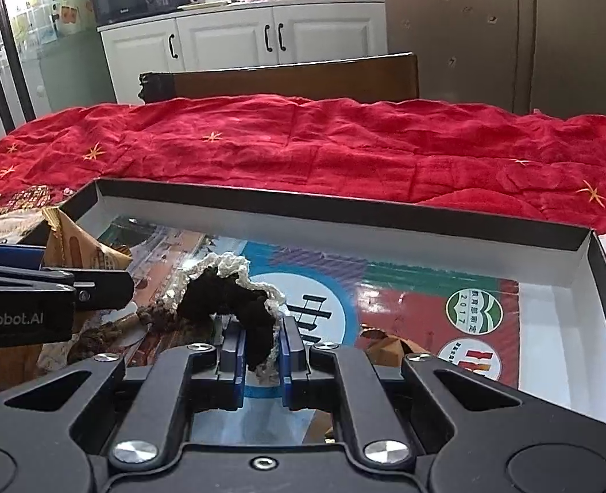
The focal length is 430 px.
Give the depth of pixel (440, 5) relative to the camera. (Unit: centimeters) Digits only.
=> 101.1
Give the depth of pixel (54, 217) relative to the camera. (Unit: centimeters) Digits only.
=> 17.8
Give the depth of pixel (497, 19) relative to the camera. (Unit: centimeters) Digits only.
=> 98.0
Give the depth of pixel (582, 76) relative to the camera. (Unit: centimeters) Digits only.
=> 97.8
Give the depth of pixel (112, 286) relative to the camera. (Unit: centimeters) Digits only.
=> 17.2
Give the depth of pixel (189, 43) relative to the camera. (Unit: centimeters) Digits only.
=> 162.9
